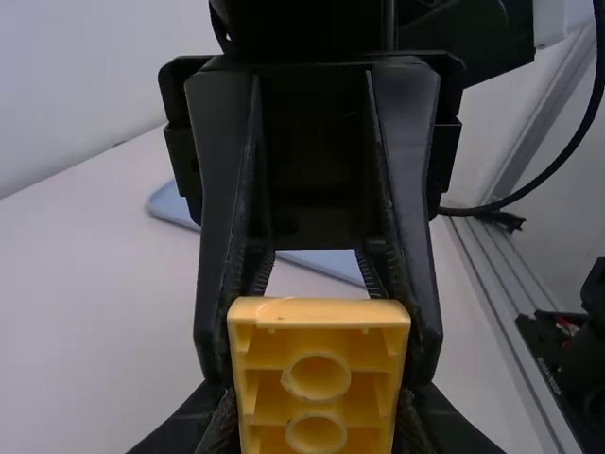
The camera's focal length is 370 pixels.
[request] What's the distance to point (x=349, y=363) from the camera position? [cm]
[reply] Point (x=349, y=363) sits about 6.9 centimetres away.
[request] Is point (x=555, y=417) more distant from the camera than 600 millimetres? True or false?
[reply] false
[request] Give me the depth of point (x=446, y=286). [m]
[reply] Roughly 0.596 metres.
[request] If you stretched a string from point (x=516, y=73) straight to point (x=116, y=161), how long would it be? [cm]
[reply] I'd say 78.7 centimetres.
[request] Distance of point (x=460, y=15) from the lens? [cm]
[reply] That's 16.7 centimetres.
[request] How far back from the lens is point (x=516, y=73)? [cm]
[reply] I'd say 74.7 centimetres.
